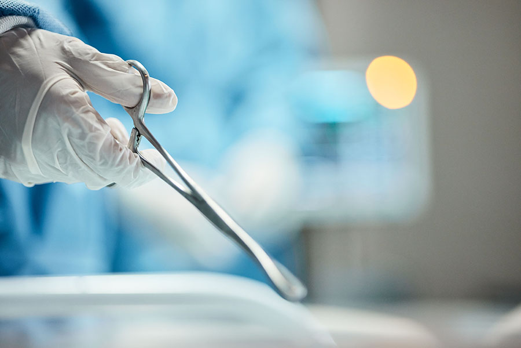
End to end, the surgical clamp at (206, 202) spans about 18.5 centimeters.
